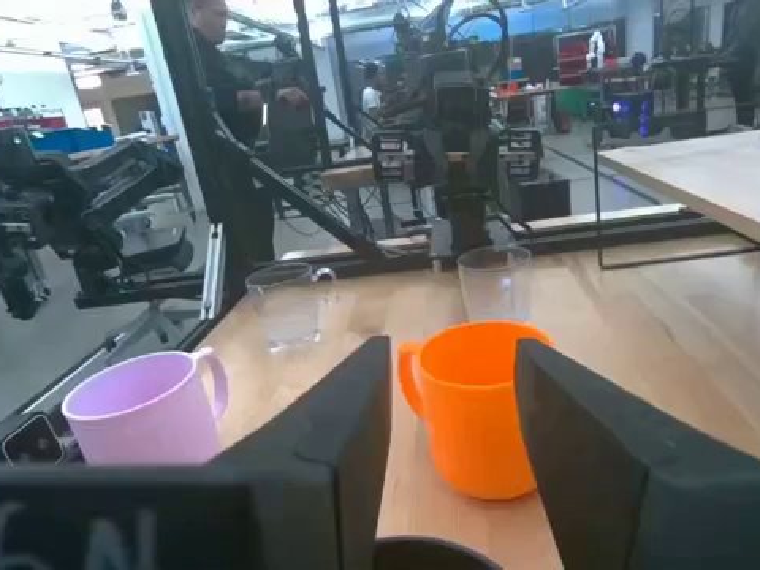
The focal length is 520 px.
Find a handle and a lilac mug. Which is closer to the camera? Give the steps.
Handle: at (412, 347), depth: about 35.3 cm
Lilac mug: at (141, 414), depth: about 31.3 cm
Comparison: 31.3 < 35.3
Closer to the camera: lilac mug
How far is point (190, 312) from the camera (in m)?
0.71
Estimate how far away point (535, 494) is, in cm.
31.5
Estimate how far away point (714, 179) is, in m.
0.39
